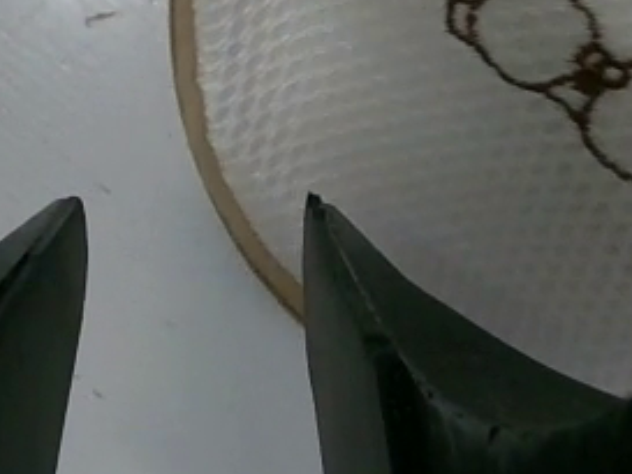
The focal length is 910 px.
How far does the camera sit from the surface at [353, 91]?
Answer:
7.1 in.
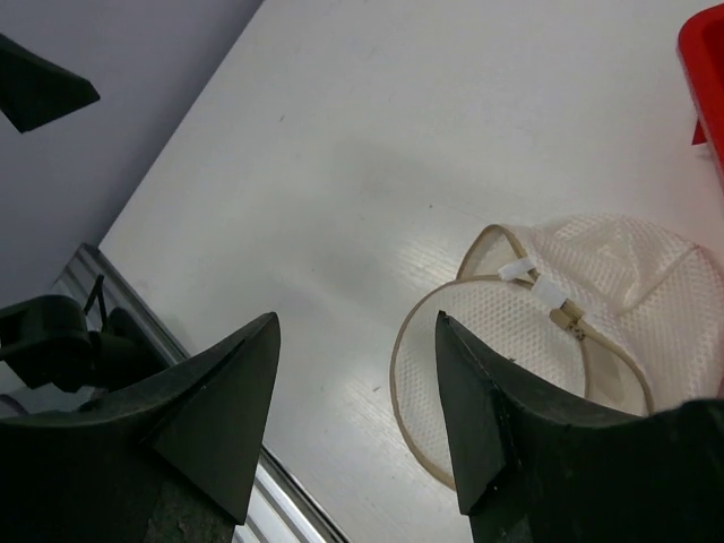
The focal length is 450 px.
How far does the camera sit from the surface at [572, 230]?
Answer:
14.1 in.
